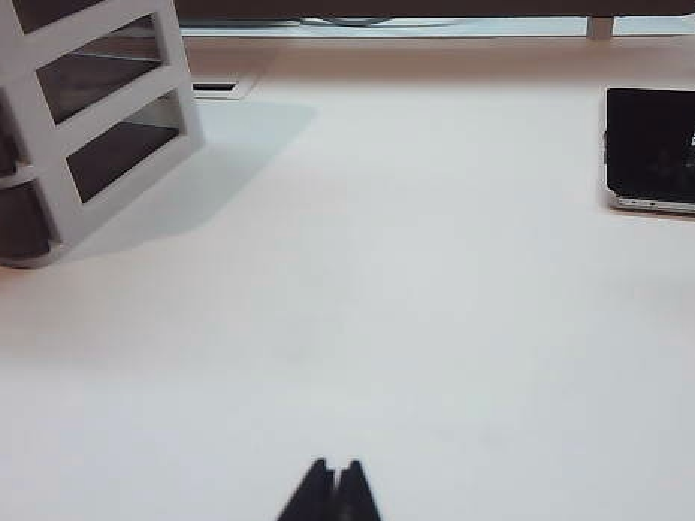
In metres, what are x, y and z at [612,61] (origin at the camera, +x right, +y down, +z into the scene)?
(0.230, -0.173, 0.569)

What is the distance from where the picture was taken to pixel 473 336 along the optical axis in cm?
31.3

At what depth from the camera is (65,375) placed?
0.318m

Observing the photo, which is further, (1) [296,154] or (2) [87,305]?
(1) [296,154]

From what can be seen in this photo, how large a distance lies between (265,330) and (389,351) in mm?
61

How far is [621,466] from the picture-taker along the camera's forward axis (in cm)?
25.1

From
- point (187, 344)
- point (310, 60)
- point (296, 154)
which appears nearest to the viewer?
point (187, 344)

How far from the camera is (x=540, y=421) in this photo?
0.271 meters

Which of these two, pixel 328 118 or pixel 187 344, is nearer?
pixel 187 344

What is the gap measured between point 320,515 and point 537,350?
22.8 centimetres

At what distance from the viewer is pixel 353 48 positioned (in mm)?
640

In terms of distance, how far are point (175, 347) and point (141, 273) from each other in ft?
0.217

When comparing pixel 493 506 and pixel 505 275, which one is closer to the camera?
pixel 493 506

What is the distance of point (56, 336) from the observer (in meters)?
0.339

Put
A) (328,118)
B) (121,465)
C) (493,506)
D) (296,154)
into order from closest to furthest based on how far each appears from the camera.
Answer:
(493,506), (121,465), (296,154), (328,118)

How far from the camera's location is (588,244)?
0.362m

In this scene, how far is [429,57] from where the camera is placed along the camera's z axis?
23.96 inches

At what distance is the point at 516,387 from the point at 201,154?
29.3 cm

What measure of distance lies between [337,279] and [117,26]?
0.197 meters

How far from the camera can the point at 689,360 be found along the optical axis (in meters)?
0.289

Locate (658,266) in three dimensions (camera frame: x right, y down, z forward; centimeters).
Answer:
(16.0, 0.3, 34.1)

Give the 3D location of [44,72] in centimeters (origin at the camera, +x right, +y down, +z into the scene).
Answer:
(-15.8, -9.9, 36.6)

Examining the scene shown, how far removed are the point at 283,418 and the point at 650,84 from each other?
0.415 meters
